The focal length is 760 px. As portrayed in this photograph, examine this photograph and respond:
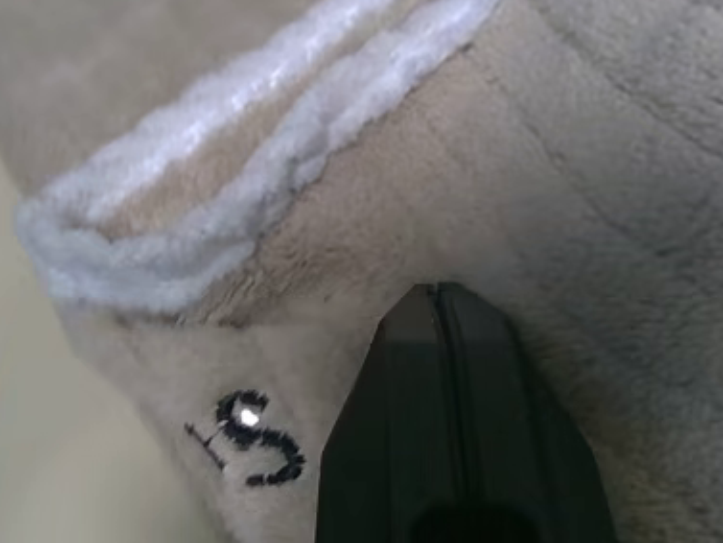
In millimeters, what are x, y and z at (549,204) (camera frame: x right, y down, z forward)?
(31, -11, 125)

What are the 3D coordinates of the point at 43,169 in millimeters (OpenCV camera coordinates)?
(-75, -24, 178)

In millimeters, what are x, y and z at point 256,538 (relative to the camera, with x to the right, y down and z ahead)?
(-16, 40, 114)

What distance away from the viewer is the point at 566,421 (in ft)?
0.299

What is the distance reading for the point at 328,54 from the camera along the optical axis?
153mm

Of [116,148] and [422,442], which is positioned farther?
[116,148]

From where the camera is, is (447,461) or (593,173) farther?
(593,173)

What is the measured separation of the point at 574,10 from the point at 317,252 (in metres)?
0.067

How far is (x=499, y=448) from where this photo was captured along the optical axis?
85 millimetres

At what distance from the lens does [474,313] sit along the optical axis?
0.108m

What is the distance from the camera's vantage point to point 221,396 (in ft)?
0.417

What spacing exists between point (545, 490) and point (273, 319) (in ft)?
0.214

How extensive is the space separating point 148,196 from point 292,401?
0.054 m

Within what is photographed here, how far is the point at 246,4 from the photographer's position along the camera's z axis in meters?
0.174

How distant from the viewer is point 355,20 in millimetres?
154

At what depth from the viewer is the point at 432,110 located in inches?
5.63

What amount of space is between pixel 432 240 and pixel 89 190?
7.3 cm

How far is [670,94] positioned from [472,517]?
0.083m

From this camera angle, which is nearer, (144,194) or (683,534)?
(683,534)

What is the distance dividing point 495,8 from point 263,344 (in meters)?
0.080

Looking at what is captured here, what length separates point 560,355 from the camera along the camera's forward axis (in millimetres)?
114
